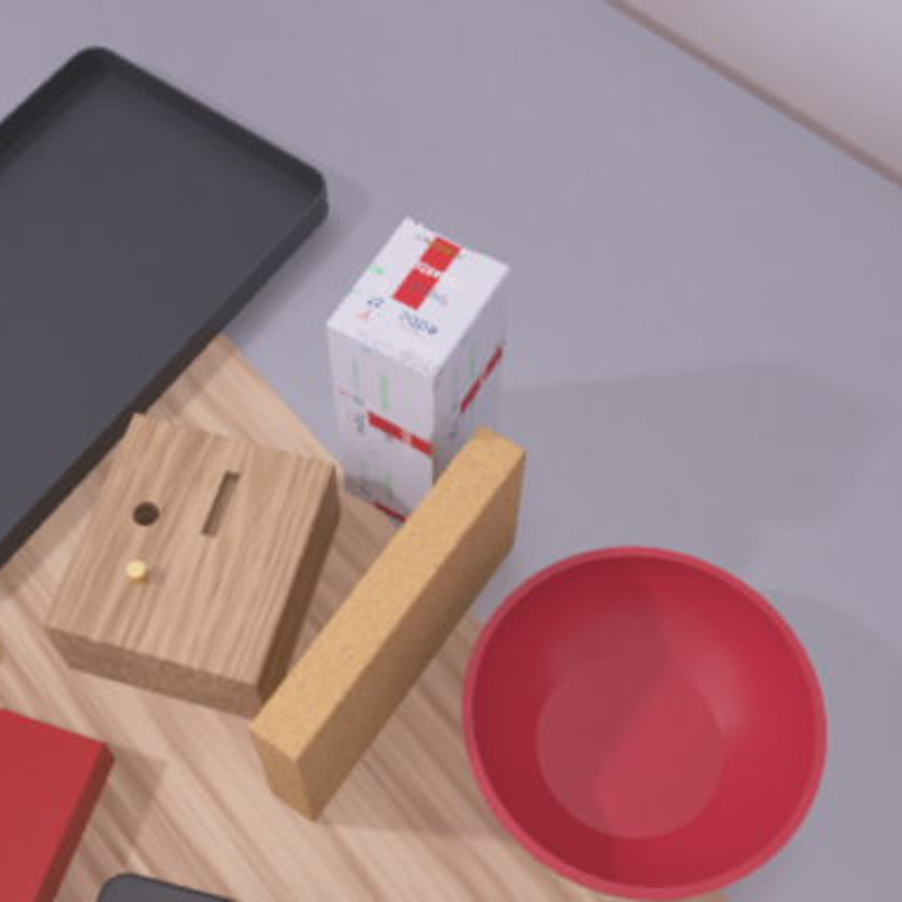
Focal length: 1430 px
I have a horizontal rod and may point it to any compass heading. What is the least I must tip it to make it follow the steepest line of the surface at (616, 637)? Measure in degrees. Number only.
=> 41
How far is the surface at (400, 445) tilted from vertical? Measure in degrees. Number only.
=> 0
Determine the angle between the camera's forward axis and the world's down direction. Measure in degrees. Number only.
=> 28
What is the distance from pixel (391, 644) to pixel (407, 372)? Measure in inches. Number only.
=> 4
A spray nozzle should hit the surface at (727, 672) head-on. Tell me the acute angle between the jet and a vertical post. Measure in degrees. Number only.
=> 45
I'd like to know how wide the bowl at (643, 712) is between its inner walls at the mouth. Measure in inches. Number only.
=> 5
